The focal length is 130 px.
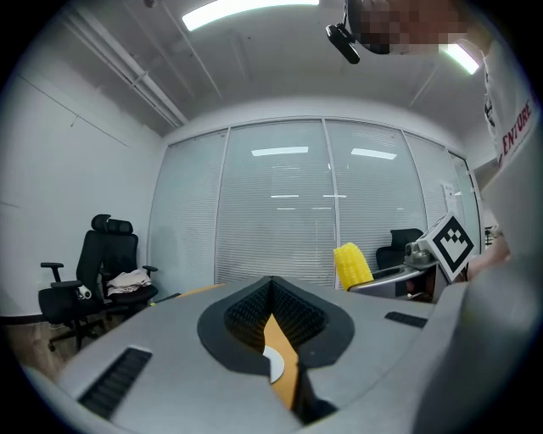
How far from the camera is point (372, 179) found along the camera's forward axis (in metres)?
0.988

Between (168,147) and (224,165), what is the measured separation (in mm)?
1234

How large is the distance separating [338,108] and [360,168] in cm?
83.7

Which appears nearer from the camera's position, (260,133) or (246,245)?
(246,245)

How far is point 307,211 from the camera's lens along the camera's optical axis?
3.429 feet

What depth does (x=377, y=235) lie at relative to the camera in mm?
905

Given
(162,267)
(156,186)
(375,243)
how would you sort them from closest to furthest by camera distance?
(375,243) < (162,267) < (156,186)

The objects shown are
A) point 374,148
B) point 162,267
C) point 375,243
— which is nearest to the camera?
point 375,243

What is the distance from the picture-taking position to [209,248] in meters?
1.137

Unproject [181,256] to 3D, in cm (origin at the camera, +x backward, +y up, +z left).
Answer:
(-118.6, -44.8, 96.3)

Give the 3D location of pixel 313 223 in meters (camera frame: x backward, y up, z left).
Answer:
(-1.021, -0.068, -0.355)

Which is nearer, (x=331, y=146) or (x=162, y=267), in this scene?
(x=331, y=146)

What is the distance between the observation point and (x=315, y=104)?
121.2 centimetres

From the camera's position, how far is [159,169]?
1.461 m

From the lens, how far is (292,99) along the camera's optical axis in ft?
4.186

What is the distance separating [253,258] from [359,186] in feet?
3.740

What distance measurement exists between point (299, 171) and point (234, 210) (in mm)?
690

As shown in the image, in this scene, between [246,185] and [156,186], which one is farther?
[156,186]

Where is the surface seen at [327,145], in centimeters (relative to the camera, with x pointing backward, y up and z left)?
(-110.8, 68.8, -55.7)

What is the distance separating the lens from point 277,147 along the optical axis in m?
1.193

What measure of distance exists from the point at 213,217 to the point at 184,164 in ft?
2.900

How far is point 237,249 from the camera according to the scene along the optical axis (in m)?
1.091

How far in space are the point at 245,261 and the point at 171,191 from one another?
1.254 metres
